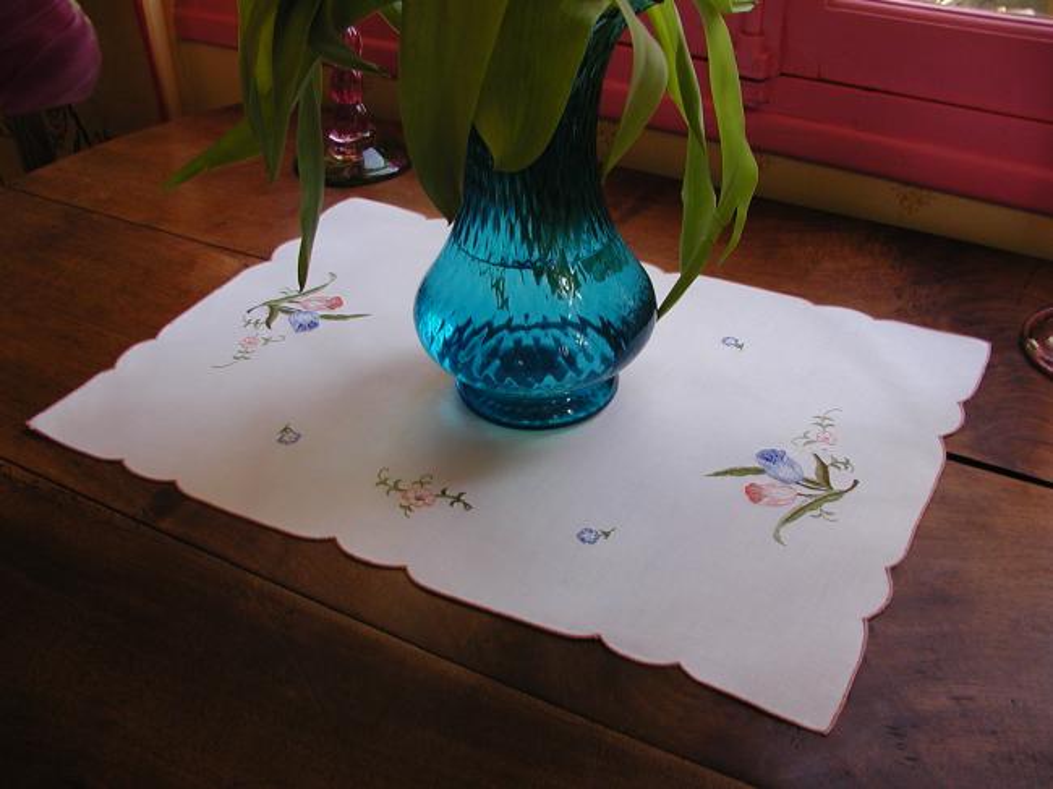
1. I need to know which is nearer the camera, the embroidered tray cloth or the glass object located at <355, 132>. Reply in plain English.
The embroidered tray cloth is nearer.
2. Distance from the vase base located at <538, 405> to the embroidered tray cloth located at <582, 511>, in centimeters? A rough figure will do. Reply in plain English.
About 8 centimeters.
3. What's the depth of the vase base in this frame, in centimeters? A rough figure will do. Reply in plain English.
Looks like 89 centimeters.
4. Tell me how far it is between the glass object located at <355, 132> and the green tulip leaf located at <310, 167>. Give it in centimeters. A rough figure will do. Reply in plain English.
38 centimeters or so.
